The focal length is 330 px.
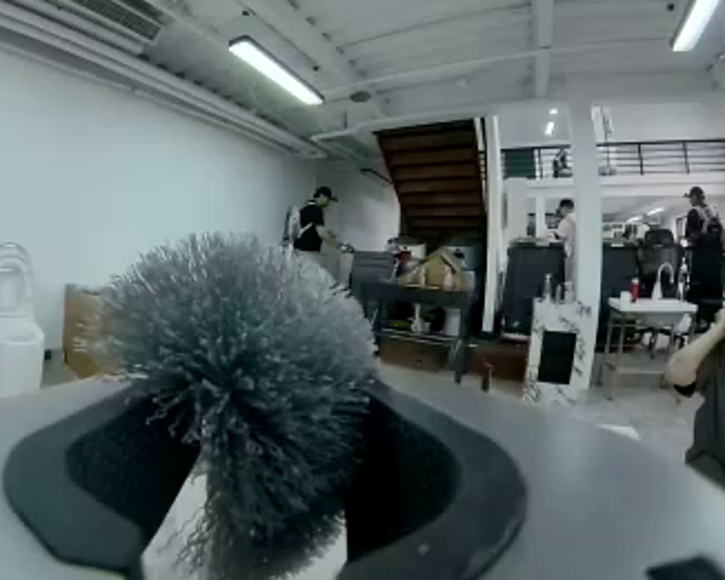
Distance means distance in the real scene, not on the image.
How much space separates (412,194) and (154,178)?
3.40 metres

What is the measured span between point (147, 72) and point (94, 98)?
54.9 cm

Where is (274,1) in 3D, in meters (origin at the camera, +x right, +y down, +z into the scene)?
(-0.480, -1.871, 1.619)

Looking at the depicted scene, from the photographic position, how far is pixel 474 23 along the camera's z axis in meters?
2.06

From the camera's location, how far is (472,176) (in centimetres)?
423.9

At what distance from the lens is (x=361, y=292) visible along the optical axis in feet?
11.89

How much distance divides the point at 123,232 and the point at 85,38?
66.04 inches

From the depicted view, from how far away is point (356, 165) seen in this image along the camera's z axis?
509.7cm

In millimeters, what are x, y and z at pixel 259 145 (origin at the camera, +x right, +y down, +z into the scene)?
(-1242, -1773, 3759)

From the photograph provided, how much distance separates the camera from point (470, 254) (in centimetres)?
430.2

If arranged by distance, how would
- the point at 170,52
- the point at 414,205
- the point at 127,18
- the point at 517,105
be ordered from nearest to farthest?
the point at 127,18 → the point at 170,52 → the point at 517,105 → the point at 414,205

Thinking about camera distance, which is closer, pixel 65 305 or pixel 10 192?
pixel 10 192

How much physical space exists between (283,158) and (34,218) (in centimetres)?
319.0

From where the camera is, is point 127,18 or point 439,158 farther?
point 439,158

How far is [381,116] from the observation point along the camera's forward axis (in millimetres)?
3518

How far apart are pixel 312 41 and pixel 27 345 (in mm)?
2928

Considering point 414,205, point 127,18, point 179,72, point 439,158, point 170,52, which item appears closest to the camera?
point 127,18

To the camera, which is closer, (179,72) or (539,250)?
(179,72)

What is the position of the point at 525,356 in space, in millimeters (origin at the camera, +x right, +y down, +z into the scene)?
(1526, 657, 3258)

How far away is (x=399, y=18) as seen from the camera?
2.01 metres

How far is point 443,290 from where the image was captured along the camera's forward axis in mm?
3288

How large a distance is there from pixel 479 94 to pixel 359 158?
83.13 inches

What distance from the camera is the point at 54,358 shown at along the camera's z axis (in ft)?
6.87
